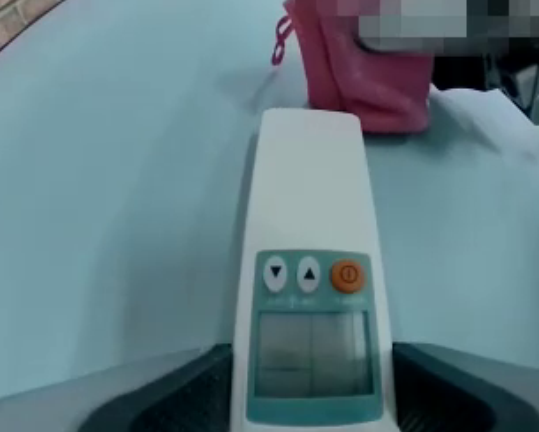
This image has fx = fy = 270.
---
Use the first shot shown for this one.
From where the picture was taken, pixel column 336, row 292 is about 3.7 inches away.
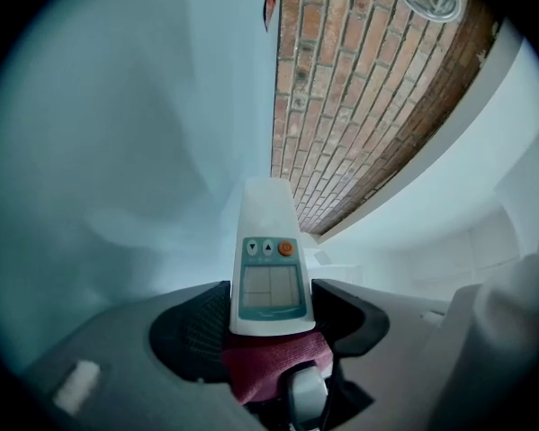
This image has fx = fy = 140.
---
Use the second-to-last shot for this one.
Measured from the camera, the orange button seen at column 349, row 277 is 3.8 inches away.
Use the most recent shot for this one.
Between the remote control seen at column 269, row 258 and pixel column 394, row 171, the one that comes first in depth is the remote control seen at column 269, row 258.
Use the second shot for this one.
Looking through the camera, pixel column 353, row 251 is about 60.2 inches away.
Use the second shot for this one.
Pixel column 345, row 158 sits 22.3 inches from the camera.
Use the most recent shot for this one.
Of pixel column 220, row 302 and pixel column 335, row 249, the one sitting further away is pixel column 335, row 249.
